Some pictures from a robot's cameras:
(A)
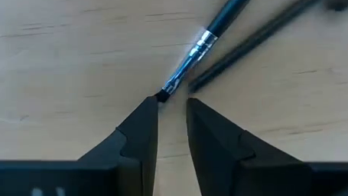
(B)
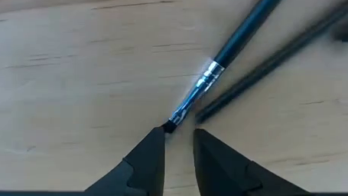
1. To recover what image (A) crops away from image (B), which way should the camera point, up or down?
up
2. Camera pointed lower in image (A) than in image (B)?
yes
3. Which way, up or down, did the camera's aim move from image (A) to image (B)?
up
